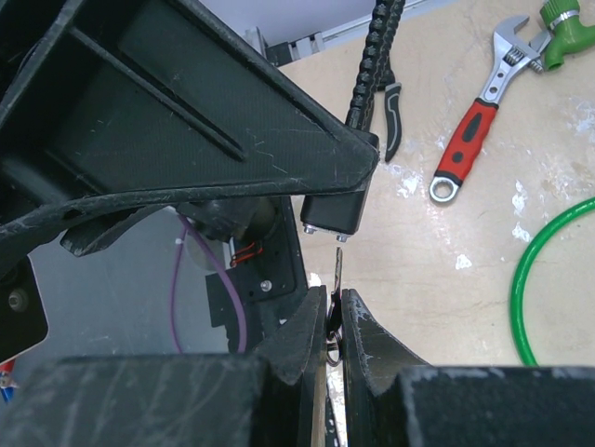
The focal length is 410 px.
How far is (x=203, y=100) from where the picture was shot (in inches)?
4.41

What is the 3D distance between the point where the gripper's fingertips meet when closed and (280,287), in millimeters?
343

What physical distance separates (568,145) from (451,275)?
195 millimetres

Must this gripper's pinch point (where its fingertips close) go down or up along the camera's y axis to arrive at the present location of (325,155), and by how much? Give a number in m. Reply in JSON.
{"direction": "up", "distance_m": 0.047}

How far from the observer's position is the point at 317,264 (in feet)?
1.599

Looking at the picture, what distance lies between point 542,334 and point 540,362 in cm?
2.8

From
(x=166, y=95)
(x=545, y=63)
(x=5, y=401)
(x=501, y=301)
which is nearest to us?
(x=166, y=95)

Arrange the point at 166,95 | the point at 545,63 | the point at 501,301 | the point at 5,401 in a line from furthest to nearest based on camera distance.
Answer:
the point at 5,401 > the point at 545,63 > the point at 501,301 > the point at 166,95

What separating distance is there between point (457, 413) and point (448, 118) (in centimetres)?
49.9

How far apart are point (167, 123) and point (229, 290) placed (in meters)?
0.411

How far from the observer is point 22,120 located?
10.6 cm

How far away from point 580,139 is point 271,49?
1.448ft

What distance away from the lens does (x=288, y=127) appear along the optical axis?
4.37 inches

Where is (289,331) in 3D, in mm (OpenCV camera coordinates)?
(-2, 26, 97)

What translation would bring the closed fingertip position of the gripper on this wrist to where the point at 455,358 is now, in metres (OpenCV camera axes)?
(0.151, 0.113, 0.258)

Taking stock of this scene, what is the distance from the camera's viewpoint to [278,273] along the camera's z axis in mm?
491

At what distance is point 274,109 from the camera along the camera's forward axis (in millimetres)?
111

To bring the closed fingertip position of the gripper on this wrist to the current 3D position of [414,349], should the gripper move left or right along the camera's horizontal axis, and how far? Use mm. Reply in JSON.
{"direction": "right", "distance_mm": 112}

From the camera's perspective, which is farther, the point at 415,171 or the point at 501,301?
the point at 415,171

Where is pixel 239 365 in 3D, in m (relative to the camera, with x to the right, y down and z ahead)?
(-0.005, 0.012, 0.033)

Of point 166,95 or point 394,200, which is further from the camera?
point 394,200

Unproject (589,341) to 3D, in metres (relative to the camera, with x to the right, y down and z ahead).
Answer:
(0.288, 0.116, 0.364)

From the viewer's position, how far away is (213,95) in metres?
0.111

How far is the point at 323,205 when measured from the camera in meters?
0.118

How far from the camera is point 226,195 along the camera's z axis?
113mm

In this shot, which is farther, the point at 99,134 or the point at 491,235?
the point at 491,235

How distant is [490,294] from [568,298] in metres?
0.076
